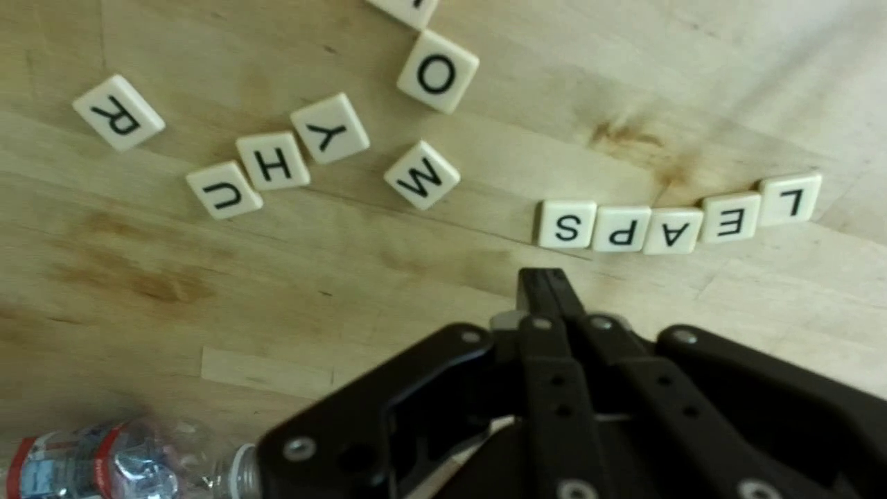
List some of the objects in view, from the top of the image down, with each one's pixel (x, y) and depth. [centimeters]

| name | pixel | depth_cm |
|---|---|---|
| white letter tile | [438, 72] | 14.8 |
| white letter tile | [114, 109] | 15.3 |
| white letter tile | [331, 129] | 15.8 |
| white letter tile | [271, 161] | 16.4 |
| white letter tile | [423, 176] | 16.8 |
| white letter tile | [223, 190] | 17.1 |
| white letter tile | [787, 199] | 17.5 |
| white letter tile | [729, 217] | 18.0 |
| white letter tile | [565, 224] | 18.1 |
| white letter tile | [617, 229] | 18.3 |
| white letter tile | [676, 231] | 18.3 |
| clear plastic bottle | [143, 458] | 22.6 |

